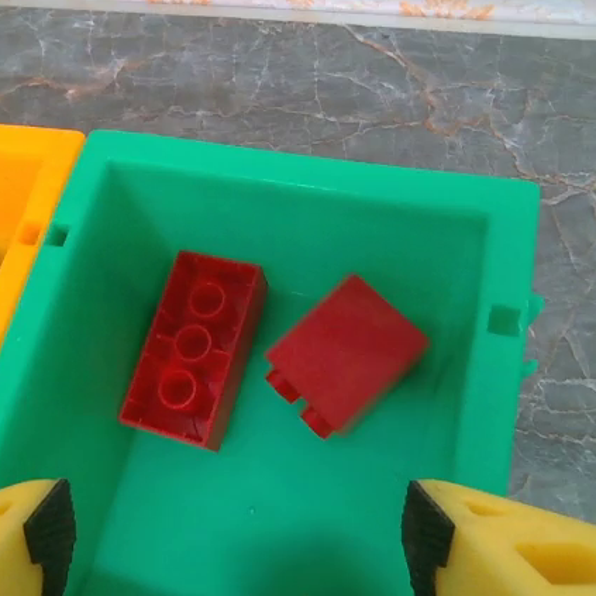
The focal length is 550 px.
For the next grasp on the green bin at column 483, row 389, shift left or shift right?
Pretty sure it's right.
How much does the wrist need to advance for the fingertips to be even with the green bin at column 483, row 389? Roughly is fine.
Close to 1 inch.
